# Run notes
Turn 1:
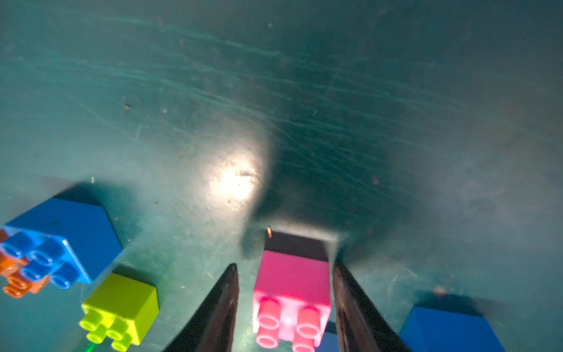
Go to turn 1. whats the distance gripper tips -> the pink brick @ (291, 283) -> The pink brick @ (291, 283) is 1.6 centimetres away.
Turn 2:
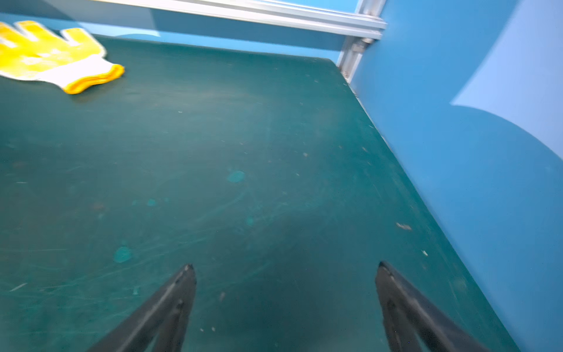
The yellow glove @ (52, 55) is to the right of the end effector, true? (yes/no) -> No.
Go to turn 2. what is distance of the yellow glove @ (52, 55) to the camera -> Somewhere near 29.2 centimetres.
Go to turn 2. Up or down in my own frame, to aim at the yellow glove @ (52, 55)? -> Up, in its own frame.
